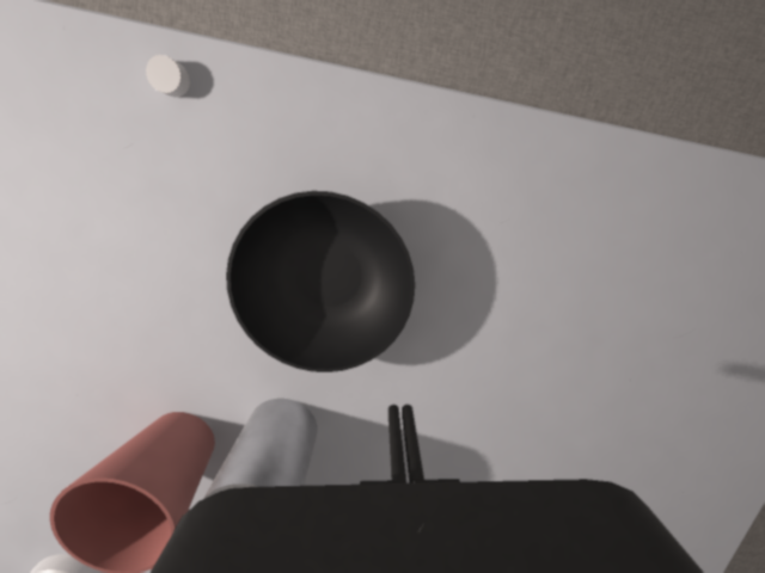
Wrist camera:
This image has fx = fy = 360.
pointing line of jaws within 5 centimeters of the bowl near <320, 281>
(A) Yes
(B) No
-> B
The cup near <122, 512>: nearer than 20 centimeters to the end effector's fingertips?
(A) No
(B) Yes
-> A
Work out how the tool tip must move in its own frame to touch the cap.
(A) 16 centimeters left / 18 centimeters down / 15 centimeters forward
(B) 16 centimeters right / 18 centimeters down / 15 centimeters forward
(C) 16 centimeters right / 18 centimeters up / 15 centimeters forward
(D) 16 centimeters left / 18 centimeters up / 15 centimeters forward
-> D
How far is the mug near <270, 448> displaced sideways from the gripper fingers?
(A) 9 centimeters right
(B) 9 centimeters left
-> B
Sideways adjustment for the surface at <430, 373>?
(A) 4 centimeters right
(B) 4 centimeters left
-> A
